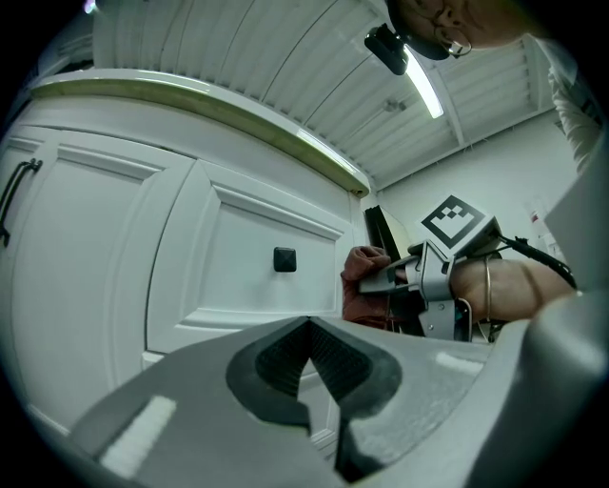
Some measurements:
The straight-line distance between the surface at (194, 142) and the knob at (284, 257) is 8.2 in.
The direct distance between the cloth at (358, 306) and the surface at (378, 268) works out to 2.5 in.
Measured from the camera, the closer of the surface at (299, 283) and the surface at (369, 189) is the surface at (299, 283).
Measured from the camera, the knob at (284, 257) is 6.9 in away.
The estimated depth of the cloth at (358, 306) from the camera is 7.5 in.
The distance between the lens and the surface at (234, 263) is 6.1 in.
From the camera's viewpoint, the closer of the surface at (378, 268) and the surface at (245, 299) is the surface at (245, 299).
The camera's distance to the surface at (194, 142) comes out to 5.8 in.
